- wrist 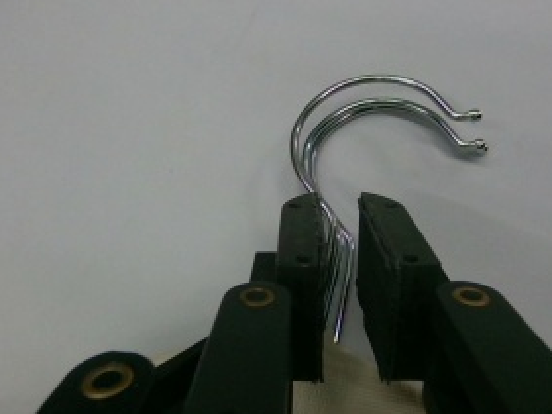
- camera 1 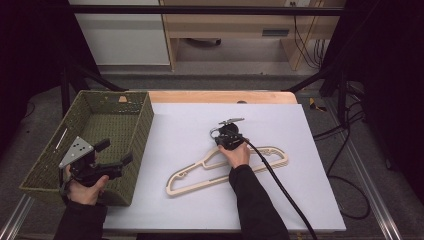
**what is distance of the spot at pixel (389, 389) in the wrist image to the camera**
About 99 millimeters

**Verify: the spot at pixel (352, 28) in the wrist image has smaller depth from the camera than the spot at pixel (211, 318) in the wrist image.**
No

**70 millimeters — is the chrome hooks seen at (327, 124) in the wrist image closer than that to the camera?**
No

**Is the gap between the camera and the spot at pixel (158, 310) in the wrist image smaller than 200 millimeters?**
Yes

